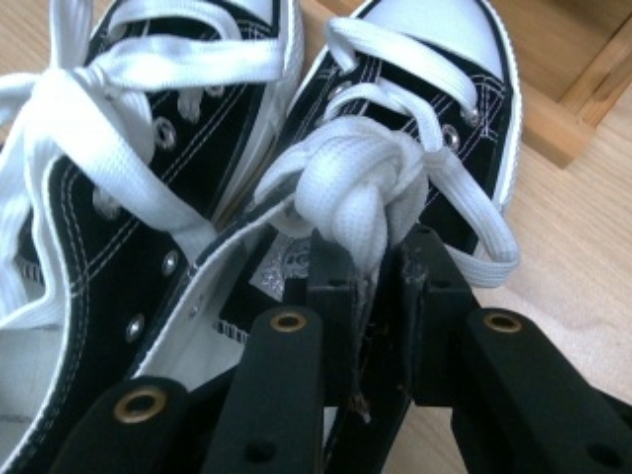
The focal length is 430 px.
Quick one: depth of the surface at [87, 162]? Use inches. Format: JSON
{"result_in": 3.6}
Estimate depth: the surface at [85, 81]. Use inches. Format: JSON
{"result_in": 4.1}
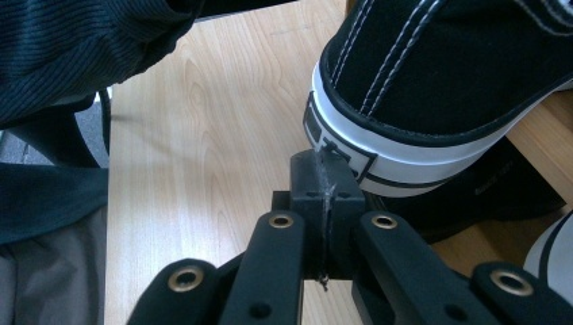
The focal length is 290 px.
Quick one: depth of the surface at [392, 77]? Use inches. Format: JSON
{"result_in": 4.5}
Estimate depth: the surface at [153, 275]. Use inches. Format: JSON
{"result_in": 11.7}
